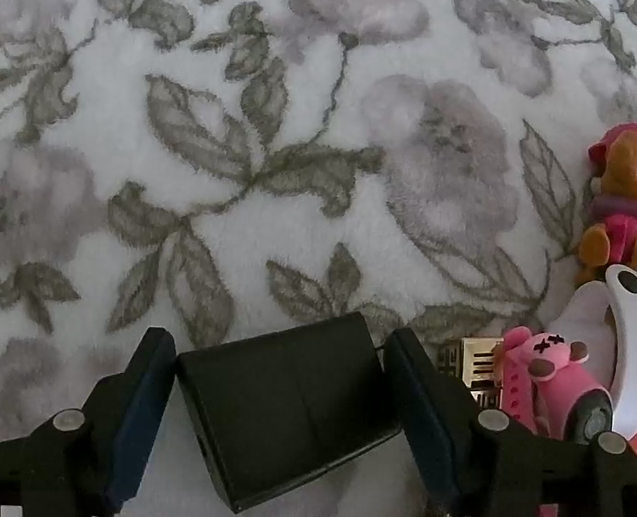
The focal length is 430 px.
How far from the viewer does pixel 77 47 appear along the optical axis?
150 mm

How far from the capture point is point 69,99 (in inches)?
5.67

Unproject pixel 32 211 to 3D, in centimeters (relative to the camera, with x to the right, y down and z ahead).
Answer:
(-10.4, -1.6, 13.3)

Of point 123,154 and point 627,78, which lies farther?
point 627,78

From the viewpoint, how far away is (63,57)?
148mm

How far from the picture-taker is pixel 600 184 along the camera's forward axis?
0.502 feet

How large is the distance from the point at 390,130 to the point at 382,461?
0.117 metres

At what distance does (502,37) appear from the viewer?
17.6 cm

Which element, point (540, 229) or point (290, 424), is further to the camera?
point (540, 229)

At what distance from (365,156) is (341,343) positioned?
0.238 feet

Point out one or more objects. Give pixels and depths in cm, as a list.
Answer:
- pink toy (545, 376): 10.2 cm
- black box (285, 419): 9.7 cm
- gold-patterned block (479, 362): 12.1 cm
- floral blanket (208, 25): 15.8 cm

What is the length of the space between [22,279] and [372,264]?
0.123m

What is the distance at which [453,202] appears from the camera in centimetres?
15.2

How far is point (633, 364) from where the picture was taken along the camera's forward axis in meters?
0.099

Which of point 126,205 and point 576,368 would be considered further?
point 126,205

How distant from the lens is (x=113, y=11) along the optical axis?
0.156 m

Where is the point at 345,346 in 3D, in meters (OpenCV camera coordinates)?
(0.007, 0.023, 0.110)

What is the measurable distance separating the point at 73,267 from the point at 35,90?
0.083 m
